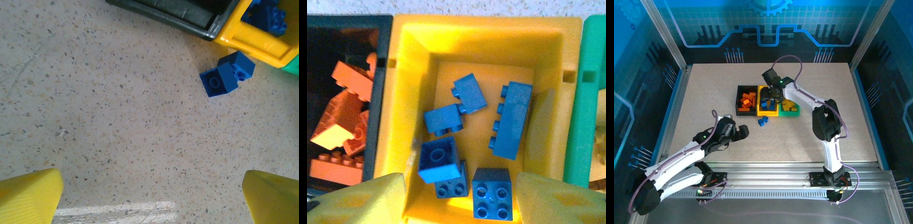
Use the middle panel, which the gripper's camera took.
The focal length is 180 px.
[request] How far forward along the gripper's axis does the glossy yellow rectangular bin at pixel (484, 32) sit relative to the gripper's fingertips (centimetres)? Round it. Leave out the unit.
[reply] 6
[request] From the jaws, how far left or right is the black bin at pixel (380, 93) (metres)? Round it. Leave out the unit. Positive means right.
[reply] -0.06
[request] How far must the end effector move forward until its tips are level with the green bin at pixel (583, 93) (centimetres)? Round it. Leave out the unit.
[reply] 3
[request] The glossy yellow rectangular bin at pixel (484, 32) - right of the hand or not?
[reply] Yep.
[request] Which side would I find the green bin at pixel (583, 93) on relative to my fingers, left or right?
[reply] right
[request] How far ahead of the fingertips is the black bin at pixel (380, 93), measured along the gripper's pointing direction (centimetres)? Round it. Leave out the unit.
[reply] 5
